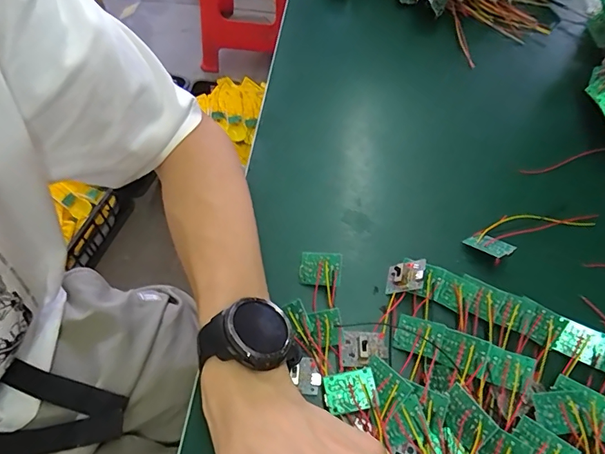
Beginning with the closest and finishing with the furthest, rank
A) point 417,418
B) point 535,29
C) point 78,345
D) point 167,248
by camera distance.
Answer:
1. point 417,418
2. point 78,345
3. point 535,29
4. point 167,248

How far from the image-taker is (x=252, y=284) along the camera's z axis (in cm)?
30.6

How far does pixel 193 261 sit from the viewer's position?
31.5 cm

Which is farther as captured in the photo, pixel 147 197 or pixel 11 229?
pixel 147 197

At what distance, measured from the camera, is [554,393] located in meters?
0.30

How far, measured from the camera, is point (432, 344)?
31.6 centimetres

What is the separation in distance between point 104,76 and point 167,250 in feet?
3.20

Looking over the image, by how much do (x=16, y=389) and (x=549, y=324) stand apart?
45.3 centimetres

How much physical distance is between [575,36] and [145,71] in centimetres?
53.4

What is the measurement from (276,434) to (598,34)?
57.3 cm

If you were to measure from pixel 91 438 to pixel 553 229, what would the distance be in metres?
0.46

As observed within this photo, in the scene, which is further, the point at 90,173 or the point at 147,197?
the point at 147,197

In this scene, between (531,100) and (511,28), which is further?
(511,28)

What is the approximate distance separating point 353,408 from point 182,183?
21.4 cm

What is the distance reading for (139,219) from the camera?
1275 millimetres

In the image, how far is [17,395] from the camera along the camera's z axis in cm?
38.6

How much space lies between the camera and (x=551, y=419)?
0.962ft

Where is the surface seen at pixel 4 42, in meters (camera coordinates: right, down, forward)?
(-0.177, -0.109, 0.257)

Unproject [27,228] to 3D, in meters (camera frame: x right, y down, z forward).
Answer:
(-0.226, 0.001, 0.355)

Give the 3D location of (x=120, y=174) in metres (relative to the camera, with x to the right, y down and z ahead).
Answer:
(-0.151, -0.043, 0.358)

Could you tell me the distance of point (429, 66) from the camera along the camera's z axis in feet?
1.73

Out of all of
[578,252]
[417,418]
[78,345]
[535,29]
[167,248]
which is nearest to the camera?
[417,418]

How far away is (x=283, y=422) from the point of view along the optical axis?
0.25 meters
